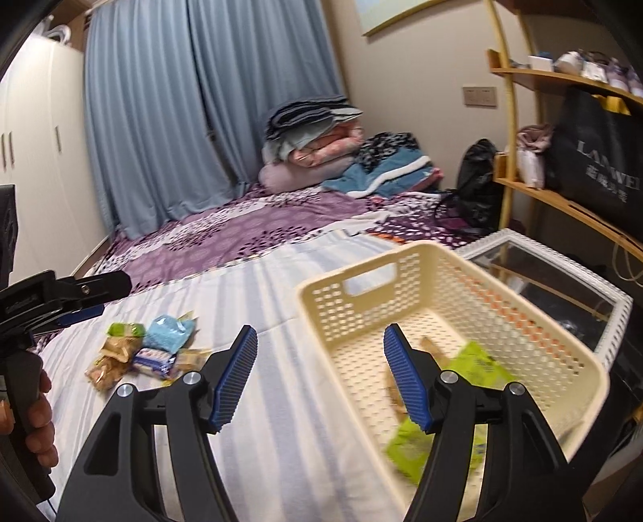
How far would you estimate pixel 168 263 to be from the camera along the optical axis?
887 millimetres

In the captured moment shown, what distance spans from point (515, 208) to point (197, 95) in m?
1.751

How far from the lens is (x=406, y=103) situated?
1.078 meters

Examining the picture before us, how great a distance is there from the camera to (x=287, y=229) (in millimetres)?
959

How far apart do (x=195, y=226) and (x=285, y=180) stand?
0.571 m

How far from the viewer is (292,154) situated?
4.141 ft

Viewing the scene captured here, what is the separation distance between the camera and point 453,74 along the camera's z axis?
712mm

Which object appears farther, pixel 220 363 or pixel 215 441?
pixel 215 441

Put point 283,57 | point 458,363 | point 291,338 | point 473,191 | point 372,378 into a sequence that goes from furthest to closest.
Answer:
point 283,57 → point 473,191 → point 291,338 → point 372,378 → point 458,363

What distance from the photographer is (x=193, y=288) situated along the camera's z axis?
0.563 m

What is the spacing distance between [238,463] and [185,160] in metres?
1.606

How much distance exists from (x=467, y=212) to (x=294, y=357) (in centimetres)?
75.6

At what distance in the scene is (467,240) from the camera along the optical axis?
2.194 feet

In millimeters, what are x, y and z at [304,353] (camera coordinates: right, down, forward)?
(-21, 117, 312)

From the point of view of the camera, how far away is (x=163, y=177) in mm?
1293

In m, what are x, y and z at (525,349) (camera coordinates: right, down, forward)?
(0.203, 0.085, 0.172)

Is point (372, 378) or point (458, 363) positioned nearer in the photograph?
point (458, 363)

